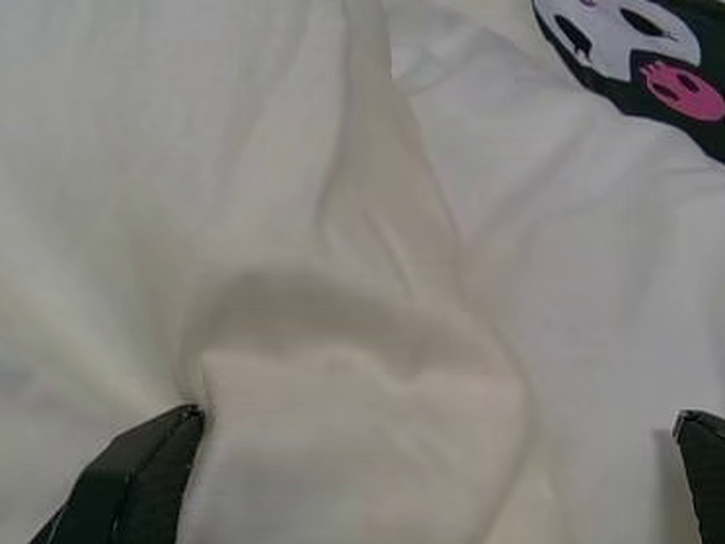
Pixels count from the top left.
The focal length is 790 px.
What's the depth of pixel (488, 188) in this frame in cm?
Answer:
15.4
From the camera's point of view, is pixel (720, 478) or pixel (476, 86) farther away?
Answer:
pixel (476, 86)
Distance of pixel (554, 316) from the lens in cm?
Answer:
13.3
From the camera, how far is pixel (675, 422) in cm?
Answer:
12.0
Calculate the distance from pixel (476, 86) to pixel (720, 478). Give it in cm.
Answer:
10.2
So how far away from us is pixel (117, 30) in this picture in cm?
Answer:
12.9
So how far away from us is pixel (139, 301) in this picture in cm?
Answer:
11.2
